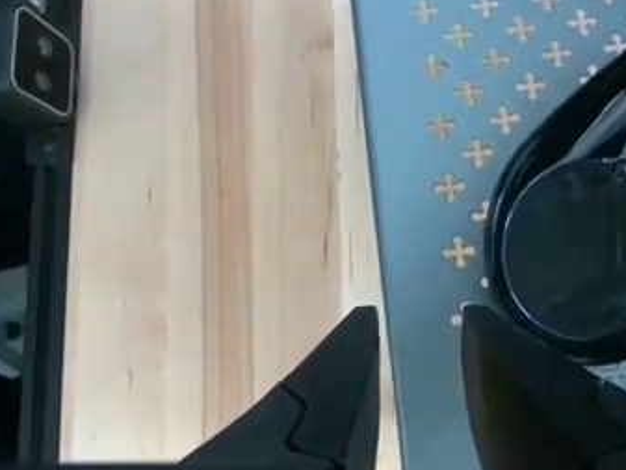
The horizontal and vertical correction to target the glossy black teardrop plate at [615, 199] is 4.4 centimeters right and 1.5 centimeters up.
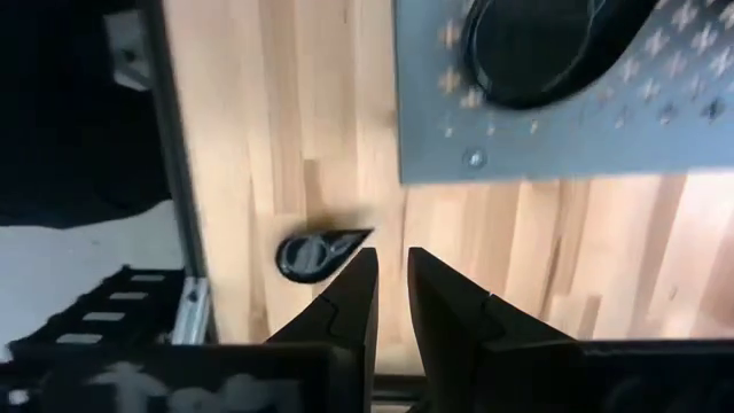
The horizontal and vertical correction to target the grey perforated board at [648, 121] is 9.5 centimeters right and 3.6 centimeters up.
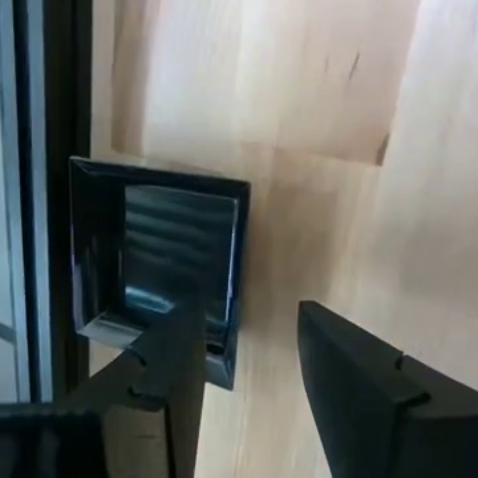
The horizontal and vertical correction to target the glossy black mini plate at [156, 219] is 2.8 centimeters left and 1.7 centimeters up.
